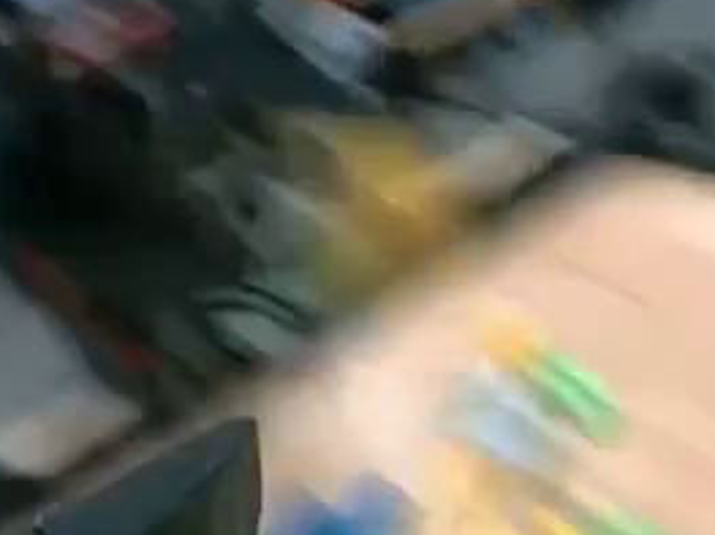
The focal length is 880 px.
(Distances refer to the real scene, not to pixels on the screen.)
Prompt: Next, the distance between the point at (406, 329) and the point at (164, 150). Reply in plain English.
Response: Roughly 0.393 m.

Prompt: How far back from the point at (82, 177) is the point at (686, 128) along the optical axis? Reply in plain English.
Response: About 0.423 m.

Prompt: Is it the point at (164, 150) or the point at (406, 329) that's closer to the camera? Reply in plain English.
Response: The point at (164, 150) sits closer.

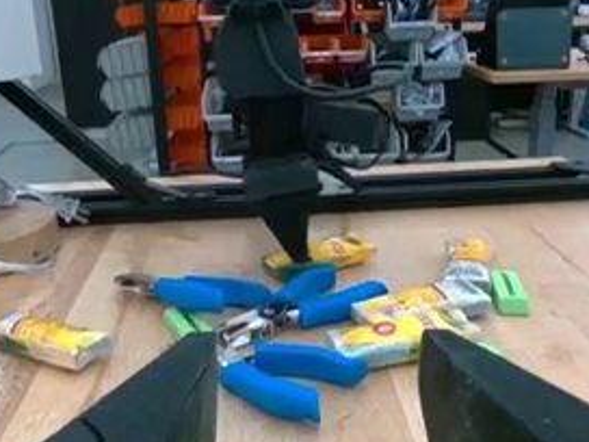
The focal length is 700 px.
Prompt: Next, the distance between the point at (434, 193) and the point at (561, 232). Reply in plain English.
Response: Roughly 0.140 m.

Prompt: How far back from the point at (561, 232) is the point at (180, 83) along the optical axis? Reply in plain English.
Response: About 2.086 m.

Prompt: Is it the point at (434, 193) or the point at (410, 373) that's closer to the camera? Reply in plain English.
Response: The point at (410, 373) sits closer.

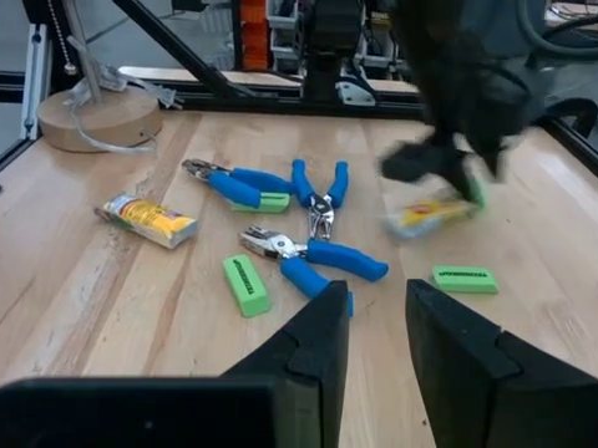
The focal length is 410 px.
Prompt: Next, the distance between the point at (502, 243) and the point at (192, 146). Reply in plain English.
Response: Roughly 0.383 m.

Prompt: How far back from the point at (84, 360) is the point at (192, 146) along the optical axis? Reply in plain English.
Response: About 0.243 m.

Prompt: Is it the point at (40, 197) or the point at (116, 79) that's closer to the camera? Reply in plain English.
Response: The point at (40, 197) sits closer.

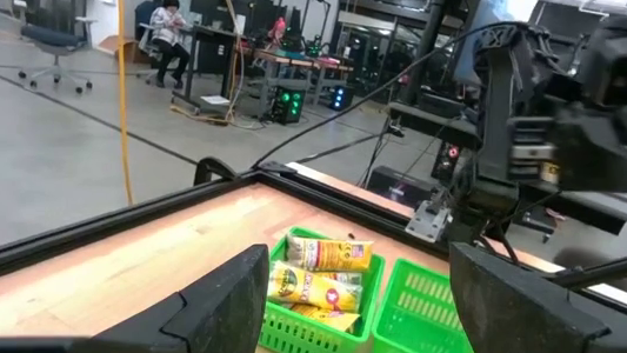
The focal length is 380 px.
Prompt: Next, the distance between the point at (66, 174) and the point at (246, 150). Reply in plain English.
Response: Roughly 1.588 m.

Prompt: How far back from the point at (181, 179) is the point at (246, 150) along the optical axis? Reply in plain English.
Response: About 0.958 m.

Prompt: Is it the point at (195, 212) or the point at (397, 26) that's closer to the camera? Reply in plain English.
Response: The point at (195, 212) sits closer.

